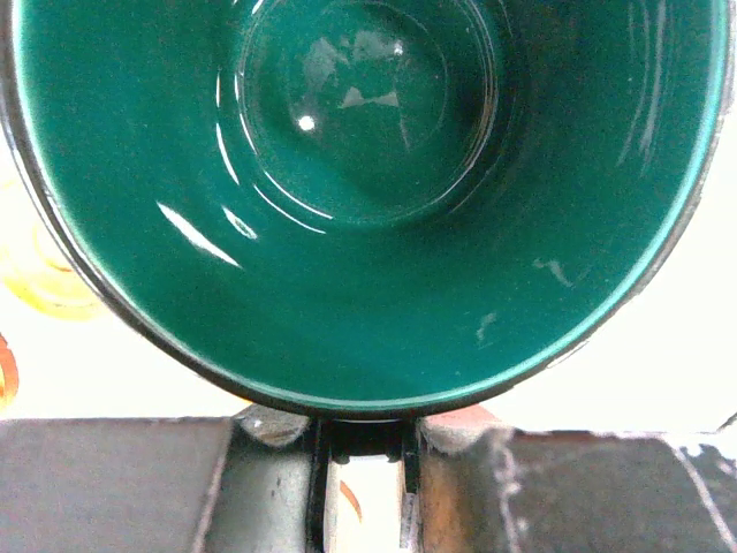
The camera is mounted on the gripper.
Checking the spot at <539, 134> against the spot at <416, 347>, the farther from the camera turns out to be the spot at <539, 134>.
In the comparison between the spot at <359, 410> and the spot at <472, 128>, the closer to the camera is the spot at <359, 410>.
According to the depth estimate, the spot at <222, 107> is 5 in from the camera.
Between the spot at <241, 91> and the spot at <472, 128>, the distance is 3 in.
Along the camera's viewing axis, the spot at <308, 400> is 3 in out.
